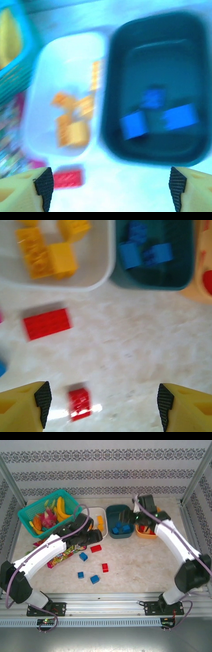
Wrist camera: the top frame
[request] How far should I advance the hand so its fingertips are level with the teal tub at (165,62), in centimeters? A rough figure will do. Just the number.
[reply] 27
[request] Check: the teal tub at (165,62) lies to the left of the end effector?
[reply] no
